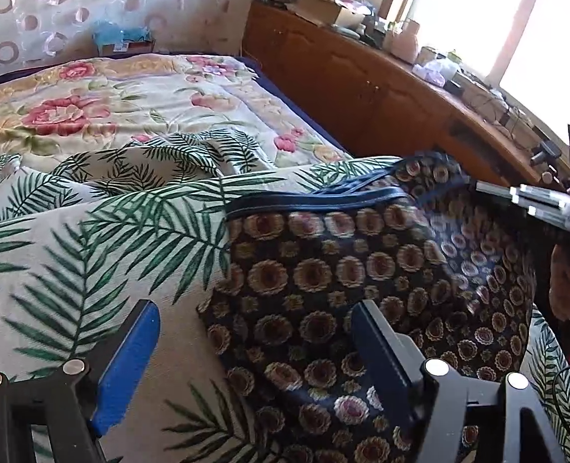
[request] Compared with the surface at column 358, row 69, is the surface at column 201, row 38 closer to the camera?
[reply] no
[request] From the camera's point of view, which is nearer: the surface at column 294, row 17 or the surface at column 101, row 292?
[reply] The surface at column 101, row 292, I think.
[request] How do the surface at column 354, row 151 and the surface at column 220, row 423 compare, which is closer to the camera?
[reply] That's the surface at column 220, row 423.
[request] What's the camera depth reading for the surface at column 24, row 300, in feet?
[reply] The surface at column 24, row 300 sits about 0.4 ft away.
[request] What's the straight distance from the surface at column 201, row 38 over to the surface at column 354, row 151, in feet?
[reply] It comes to 3.9 ft.
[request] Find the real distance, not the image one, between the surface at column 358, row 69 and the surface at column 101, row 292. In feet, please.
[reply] The distance is about 4.8 ft.
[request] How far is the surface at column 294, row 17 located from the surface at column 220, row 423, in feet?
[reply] 6.1 ft
